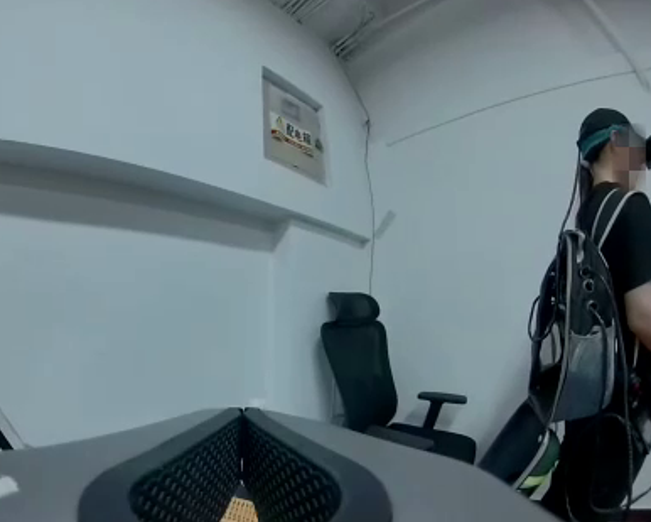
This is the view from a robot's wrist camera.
<question>How far from the camera would you say the spot at [407, 134] is?
[A] 0.7 meters
[B] 1.6 meters
[C] 3.5 meters</question>
<answer>B</answer>
<question>camera to the spot at [461, 134] distance pls
[A] 2.6 meters
[B] 1.4 meters</question>
<answer>B</answer>
<question>am i right that the spot at [441, 299] is further from camera than the spot at [228, 146]
[A] No
[B] Yes</question>
<answer>B</answer>
<question>What distance is the spot at [412, 201] from the camera at?
[A] 2.7 meters
[B] 1.6 meters
[C] 4.6 meters
[D] 7.8 meters</question>
<answer>B</answer>
<question>Please report the distance between the lens and the spot at [257, 85].
[A] 1.0 meters
[B] 1.9 meters</question>
<answer>A</answer>
